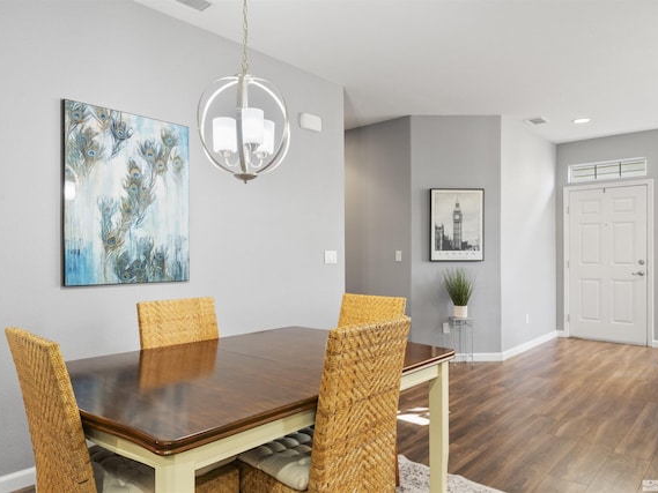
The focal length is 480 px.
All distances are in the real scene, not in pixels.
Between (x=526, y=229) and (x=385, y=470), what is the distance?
473 centimetres

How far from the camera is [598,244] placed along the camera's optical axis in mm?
6210

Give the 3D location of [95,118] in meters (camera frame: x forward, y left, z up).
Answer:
(2.58, 1.28, 0.70)

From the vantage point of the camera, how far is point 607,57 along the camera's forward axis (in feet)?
11.8

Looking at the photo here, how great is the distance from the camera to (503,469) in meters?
2.58

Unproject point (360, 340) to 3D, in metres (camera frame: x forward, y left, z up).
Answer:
(1.45, -0.09, -0.28)

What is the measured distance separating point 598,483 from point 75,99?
11.0 ft

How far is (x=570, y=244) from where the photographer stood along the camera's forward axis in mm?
6452

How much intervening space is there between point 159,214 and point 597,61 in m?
3.42

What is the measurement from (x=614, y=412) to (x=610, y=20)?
267cm

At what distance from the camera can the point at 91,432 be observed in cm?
133

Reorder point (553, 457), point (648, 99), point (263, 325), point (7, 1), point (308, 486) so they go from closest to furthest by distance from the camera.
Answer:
1. point (308, 486)
2. point (7, 1)
3. point (553, 457)
4. point (263, 325)
5. point (648, 99)

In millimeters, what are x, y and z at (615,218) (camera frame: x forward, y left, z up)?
(6089, -3610, 349)

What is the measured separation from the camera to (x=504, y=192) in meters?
5.28

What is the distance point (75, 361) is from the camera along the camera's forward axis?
1853mm

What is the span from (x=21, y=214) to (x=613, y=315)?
645cm

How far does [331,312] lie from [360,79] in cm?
200

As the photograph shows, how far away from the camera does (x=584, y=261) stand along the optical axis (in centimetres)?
634

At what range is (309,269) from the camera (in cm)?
388

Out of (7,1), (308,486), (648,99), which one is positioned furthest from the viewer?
(648,99)

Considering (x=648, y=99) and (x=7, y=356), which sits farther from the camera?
(x=648, y=99)

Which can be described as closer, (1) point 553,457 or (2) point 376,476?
(2) point 376,476

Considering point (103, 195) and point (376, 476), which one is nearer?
point (376, 476)
